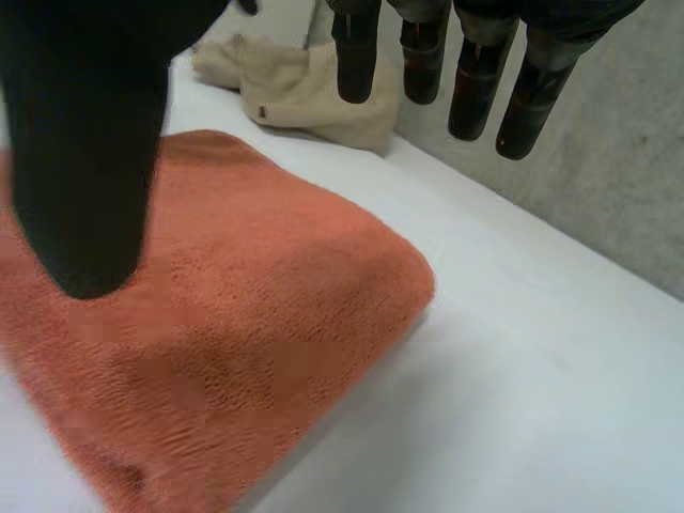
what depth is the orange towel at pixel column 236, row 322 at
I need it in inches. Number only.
7
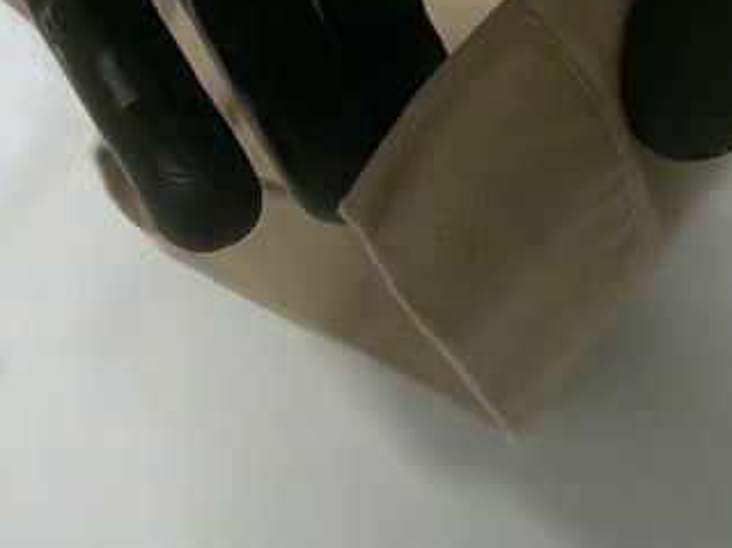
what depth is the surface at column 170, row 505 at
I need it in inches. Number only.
9
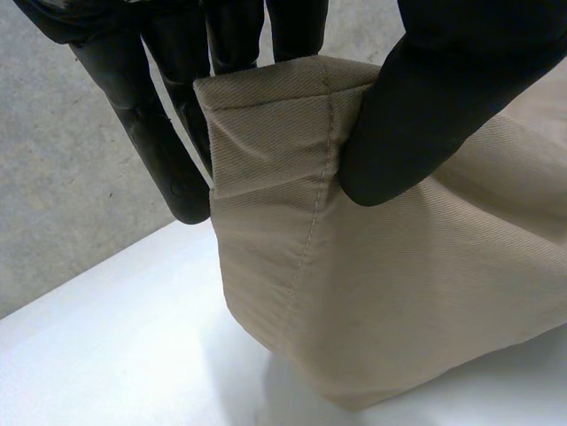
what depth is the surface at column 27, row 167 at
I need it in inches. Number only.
22
